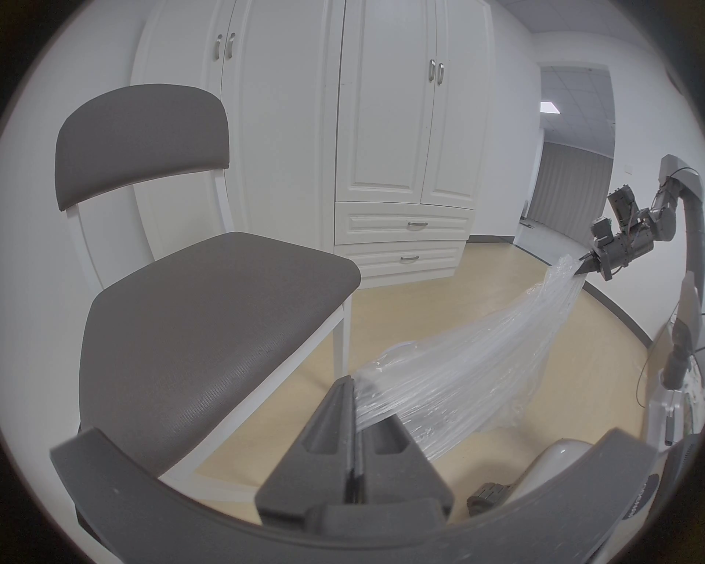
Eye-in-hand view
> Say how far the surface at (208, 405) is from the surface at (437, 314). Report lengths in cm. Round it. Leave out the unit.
91
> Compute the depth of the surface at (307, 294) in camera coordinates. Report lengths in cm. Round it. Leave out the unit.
22
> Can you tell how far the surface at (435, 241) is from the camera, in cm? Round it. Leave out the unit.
96
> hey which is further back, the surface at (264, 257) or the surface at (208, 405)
surface at (264, 257)
